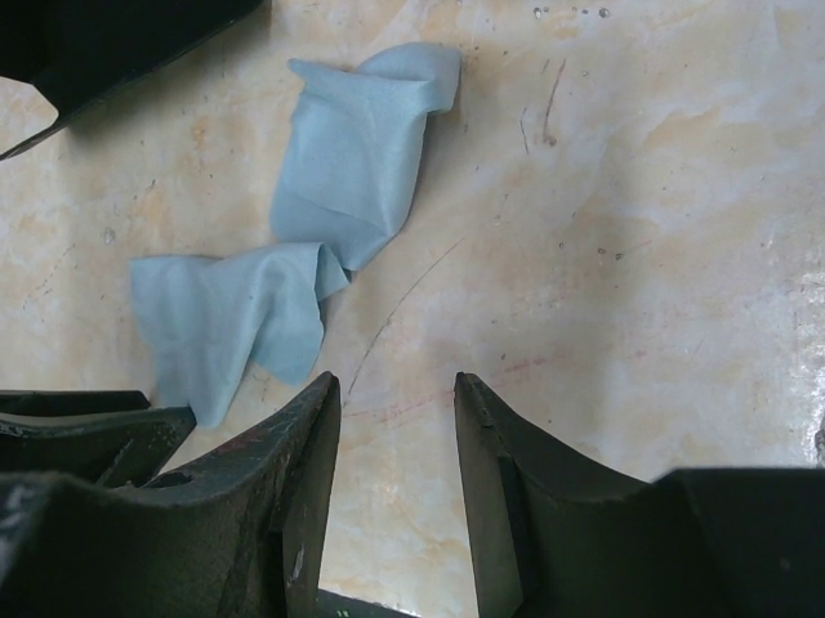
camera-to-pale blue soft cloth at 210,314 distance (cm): 22.4
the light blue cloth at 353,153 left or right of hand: left
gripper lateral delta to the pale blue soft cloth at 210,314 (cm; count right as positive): -8.6
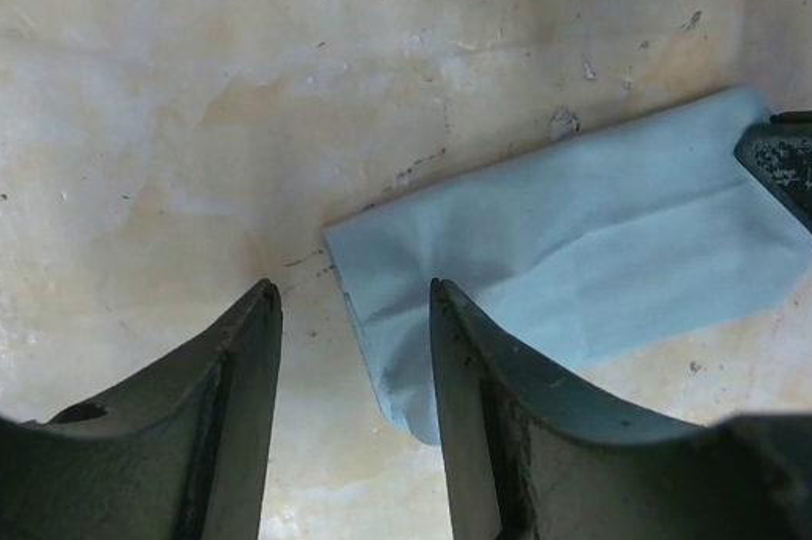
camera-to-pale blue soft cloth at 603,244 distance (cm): 16.7
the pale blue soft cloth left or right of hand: right
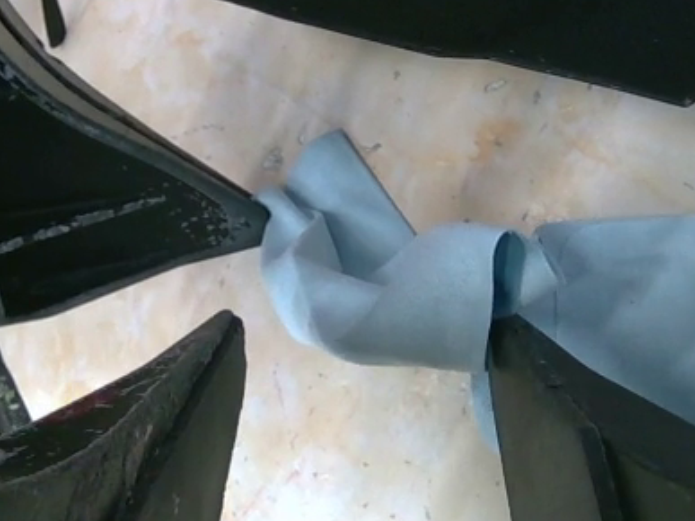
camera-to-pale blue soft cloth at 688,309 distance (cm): 14.3
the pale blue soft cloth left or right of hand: right
